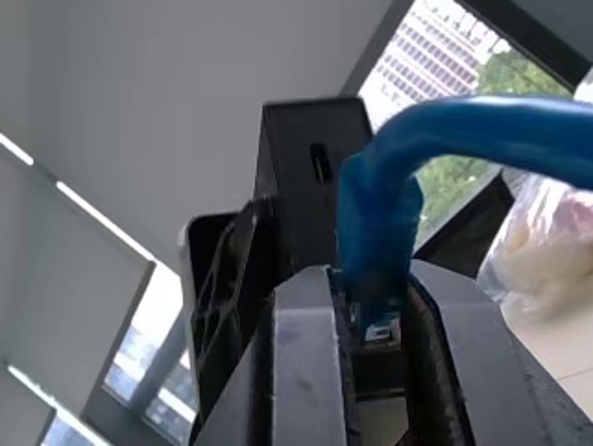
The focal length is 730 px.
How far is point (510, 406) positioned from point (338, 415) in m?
0.016

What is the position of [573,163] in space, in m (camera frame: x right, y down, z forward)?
(0.021, -0.005, 0.056)

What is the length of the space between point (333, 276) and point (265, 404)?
2.6 centimetres

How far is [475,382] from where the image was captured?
0.068 meters

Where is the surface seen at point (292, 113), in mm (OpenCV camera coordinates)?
(-1, -22, 147)

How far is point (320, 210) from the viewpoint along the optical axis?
0.436ft

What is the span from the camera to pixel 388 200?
77mm

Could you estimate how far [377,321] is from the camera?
9.3 centimetres

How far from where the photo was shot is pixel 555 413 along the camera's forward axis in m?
0.066

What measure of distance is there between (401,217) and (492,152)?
19 millimetres

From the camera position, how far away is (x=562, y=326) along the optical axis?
529mm

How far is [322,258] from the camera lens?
127mm

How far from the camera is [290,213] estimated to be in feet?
0.437

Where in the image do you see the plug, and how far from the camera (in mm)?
(372,237), 81 mm

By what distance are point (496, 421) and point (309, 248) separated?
6.8 cm
